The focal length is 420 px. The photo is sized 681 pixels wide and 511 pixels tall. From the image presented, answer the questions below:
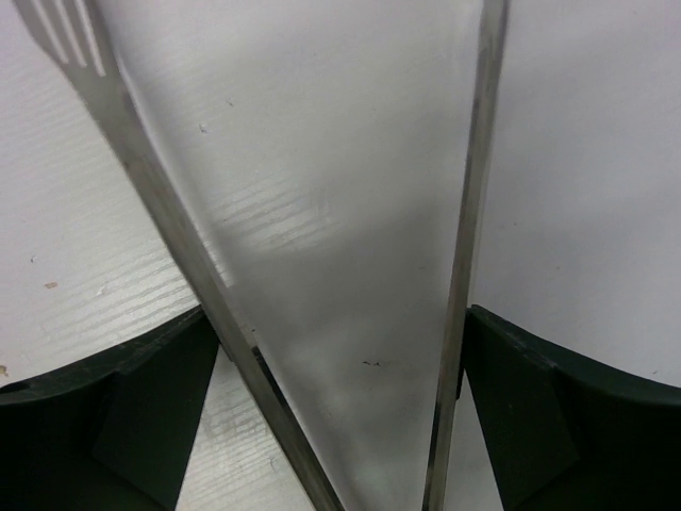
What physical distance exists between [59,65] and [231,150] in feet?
0.218

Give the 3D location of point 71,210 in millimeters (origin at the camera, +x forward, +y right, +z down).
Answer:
(148, -94, -15)

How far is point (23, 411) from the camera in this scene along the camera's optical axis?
0.199 feet

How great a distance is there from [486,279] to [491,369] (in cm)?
4.4

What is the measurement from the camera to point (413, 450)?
0.512ft

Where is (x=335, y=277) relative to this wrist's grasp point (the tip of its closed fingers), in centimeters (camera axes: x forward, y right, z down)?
(0.1, 0.0, -1.2)

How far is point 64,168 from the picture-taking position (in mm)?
147

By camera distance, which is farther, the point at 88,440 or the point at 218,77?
the point at 218,77

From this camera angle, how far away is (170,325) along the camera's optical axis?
12.2 centimetres

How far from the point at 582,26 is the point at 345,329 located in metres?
0.136

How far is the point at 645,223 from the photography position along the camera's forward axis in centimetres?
15.0

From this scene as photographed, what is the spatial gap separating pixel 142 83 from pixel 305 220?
2.92 inches

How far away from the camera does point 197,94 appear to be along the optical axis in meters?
0.145

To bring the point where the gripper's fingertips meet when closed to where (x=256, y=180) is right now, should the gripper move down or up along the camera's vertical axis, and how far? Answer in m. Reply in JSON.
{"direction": "up", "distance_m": 0.046}

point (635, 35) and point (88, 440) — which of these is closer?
point (88, 440)

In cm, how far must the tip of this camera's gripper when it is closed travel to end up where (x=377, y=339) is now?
1.8

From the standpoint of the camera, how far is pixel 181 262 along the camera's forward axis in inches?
5.89

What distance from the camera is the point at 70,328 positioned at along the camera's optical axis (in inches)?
5.96

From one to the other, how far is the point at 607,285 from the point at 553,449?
0.311 ft

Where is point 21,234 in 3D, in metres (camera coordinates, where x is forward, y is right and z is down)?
(0.148, -0.113, -0.007)

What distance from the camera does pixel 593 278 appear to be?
0.151 meters

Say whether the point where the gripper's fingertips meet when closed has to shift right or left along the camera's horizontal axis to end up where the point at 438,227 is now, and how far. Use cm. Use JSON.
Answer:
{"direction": "right", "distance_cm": 3.6}

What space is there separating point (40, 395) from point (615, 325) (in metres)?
0.174

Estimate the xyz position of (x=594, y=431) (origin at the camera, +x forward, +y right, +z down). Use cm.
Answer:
(6.7, 4.2, 2.9)

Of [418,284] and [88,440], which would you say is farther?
[418,284]
